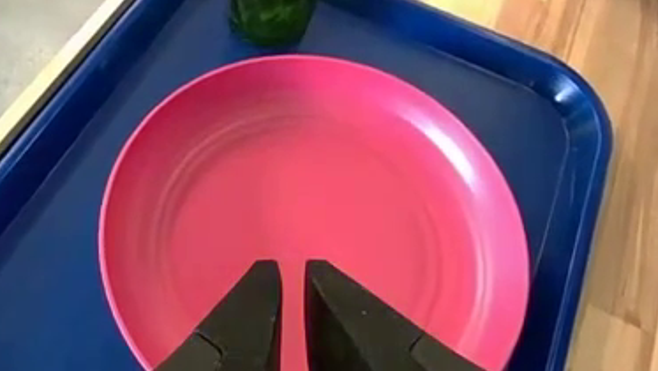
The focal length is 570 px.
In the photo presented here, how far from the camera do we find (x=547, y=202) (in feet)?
1.397

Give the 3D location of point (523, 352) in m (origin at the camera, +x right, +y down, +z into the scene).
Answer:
(0.116, 0.101, 0.365)

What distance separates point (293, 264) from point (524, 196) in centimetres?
17.8

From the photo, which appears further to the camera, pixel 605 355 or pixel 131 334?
pixel 605 355

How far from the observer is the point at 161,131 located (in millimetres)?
351

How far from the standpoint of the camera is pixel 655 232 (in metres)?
0.432

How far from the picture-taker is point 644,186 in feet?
1.477

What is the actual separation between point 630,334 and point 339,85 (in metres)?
0.246

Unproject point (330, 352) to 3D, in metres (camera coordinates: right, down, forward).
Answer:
(0.000, 0.025, 0.085)

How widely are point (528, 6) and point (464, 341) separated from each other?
32.0cm

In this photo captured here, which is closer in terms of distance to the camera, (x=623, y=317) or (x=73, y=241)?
(x=73, y=241)

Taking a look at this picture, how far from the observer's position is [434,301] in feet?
1.182

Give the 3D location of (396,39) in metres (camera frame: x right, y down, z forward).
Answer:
(0.052, -0.118, 0.475)

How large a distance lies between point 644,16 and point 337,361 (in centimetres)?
55.9

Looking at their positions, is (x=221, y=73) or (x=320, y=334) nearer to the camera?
(x=320, y=334)

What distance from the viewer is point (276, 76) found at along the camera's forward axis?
0.394 m

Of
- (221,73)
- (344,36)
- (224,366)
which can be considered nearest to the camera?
(224,366)

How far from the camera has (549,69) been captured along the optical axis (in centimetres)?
46.1

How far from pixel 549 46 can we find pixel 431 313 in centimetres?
26.9

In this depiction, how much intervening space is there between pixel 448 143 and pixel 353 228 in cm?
8.7

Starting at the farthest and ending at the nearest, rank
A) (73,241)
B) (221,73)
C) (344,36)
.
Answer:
(344,36)
(221,73)
(73,241)

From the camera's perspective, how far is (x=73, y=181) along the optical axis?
1.177 ft

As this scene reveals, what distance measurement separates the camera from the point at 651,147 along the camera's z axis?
1.539 feet
